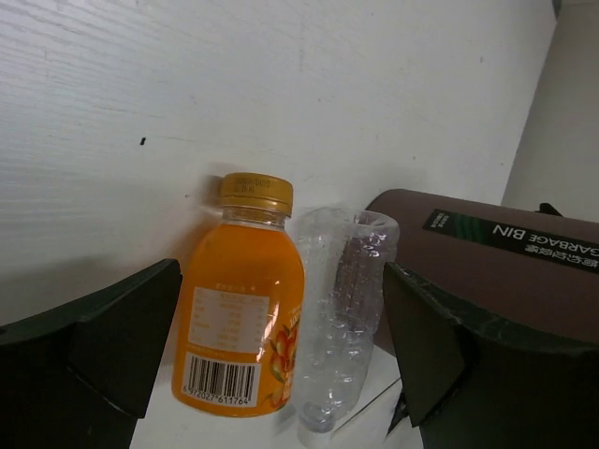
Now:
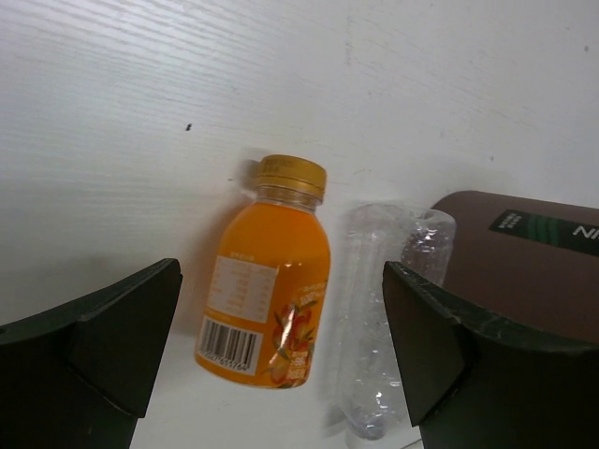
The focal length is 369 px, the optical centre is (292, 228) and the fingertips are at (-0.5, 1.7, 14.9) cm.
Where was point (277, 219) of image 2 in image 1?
[253, 242]
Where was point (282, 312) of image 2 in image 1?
[276, 338]
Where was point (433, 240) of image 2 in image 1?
[383, 245]
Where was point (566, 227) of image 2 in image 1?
[487, 226]
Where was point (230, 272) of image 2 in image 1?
[218, 305]
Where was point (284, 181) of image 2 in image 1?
[256, 202]
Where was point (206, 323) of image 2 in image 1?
[192, 360]
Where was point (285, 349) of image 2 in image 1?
[280, 372]
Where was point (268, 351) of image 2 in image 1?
[266, 379]
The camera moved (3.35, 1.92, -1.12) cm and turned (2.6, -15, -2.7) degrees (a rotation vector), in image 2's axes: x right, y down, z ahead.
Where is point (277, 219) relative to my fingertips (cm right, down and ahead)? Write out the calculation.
Same point in image 1: (253, 242)
Lens distortion: small
Corrected for the turn = (253, 242) rotated by (-2.6, 15, 2.7) degrees = (349, 259)
Shift in x = 349 − 277 = 72 px
Pixels from centre = 349 − 292 = 57 px
Depth = (focal length × move right − pixels from centre × move ahead) / shift = (369 × 3.35 − 57 × (-1.12)) / 72 = (1236.15 − (-63.84)) / 72 = 1299.99 / 72 = 18.1 cm
Right of the camera = (x − centre x) × depth / focal length = (277 − 292) × 18.1 / 369 = -0.7 cm
Down from the camera = (y − centre y) × depth / focal length = (219 − 228) × 18.1 / 369 = -0.4 cm
From the fingertips = (right, down, depth) − fingertips = (-0.7, -0.4, 18.1) − (-0.5, 1.7, 14.9) = (-0.2, -2.1, 3.2) cm
Between the fingers? no
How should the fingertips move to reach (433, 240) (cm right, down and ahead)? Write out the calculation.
Same point in image 1: (383, 245)
Lens distortion: small
Corrected for the turn = (383, 245) rotated by (-2.6, 15, 2.7) degrees = (494, 272)
Shift in x = 494 − 433 = 61 px
Pixels from centre = 494 − 292 = 202 px
Depth = (focal length × move right − pixels from centre × move ahead) / shift = (369 × 3.35 − 202 × (-1.12)) / 61 = (1236.15 − (-226.24)) / 61 = 1462.39 / 61 = 24.0 cm
Right of the camera = (x − centre x) × depth / focal length = (433 − 292) × 24.0 / 369 = 9.2 cm
Down from the camera = (y − centre y) × depth / focal length = (240 − 228) × 24.0 / 369 = 0.8 cm
From the fingertips = (right, down, depth) − fingertips = (9.2, 0.8, 24.0) − (-0.5, 1.7, 14.9) = (9.7, -0.9, 9.1) cm
Between the fingers? no
